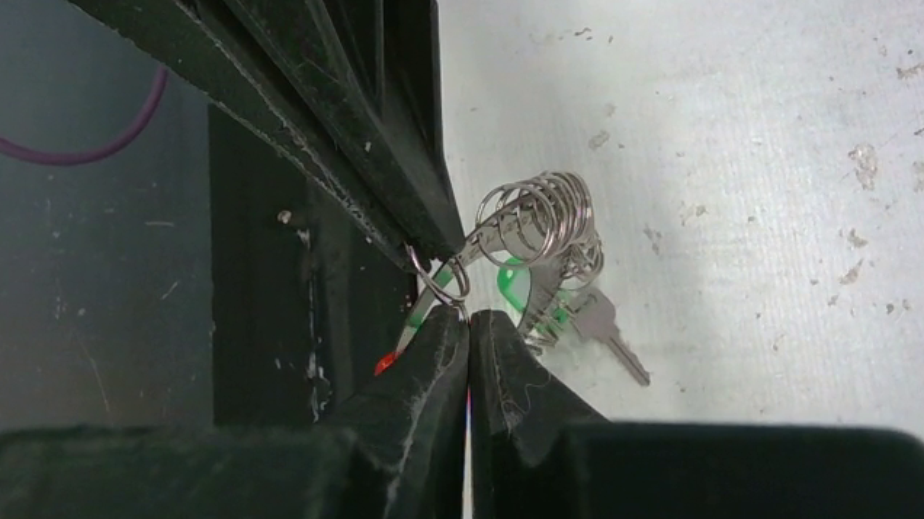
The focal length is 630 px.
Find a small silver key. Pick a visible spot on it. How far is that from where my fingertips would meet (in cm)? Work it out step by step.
Where the fingertips would meet: pixel (467, 323), depth ≈ 14.9 cm
Small silver key: pixel (594, 311), depth ≈ 31.4 cm
Forward = object depth - fingertip depth = 31.4 - 14.9 = 16.5 cm
Right of the fingertips ≈ 6.0 cm
Down from the fingertips ≈ 1.4 cm
Total distance = sqrt(forward^2 + right^2 + down^2) = sqrt(16.5^2 + 6.0^2 + 1.4^2) = 17.6 cm
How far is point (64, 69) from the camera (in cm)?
46.9
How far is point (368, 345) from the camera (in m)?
0.352
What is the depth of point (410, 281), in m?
0.350
